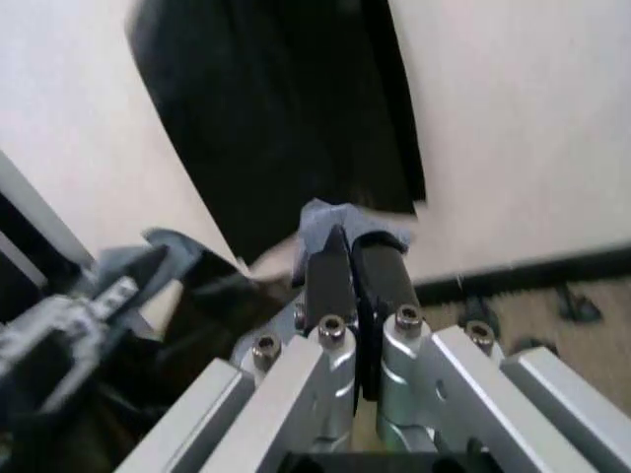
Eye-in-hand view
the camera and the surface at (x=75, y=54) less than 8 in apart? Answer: no
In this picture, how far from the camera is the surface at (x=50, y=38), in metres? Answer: It's roughly 0.480 m from the lens.
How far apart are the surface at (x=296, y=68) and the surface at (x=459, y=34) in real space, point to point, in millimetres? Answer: approx 197 mm
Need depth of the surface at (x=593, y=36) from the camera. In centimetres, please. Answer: Around 35.2 cm.
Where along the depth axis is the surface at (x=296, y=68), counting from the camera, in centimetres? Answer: That's 39.0 cm.
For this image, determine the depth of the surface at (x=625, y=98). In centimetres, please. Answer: Approximately 37.5 cm.
